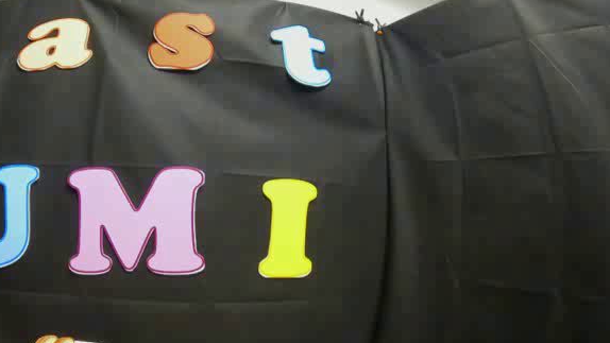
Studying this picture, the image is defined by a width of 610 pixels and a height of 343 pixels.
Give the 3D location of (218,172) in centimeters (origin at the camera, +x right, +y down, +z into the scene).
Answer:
(-23.5, 0.2, 91.8)

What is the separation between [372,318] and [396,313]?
87mm

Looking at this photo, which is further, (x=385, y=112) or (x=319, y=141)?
(x=385, y=112)

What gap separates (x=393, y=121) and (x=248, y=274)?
0.786 meters

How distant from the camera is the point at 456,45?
105.3cm

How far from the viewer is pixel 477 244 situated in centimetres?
87.6

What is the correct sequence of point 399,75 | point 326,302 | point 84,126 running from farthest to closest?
point 399,75 > point 326,302 > point 84,126

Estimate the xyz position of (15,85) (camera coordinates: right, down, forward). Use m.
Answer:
(-0.797, -0.342, 0.706)

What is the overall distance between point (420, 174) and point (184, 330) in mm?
890

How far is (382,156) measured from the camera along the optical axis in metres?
1.180

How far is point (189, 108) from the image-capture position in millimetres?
932

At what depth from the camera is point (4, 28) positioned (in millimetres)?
694

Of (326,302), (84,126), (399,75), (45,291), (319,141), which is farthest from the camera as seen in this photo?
(399,75)

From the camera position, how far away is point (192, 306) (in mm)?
793

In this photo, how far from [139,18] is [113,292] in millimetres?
970

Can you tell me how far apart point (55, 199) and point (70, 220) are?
0.079 meters

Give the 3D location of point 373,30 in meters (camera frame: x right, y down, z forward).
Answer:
(0.342, -0.707, 1.377)

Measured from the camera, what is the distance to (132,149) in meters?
0.828

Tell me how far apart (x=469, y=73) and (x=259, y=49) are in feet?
2.324

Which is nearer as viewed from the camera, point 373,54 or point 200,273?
point 200,273

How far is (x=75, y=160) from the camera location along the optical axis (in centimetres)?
75.5

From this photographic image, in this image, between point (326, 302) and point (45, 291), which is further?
point (326, 302)

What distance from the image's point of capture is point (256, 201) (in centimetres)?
94.2
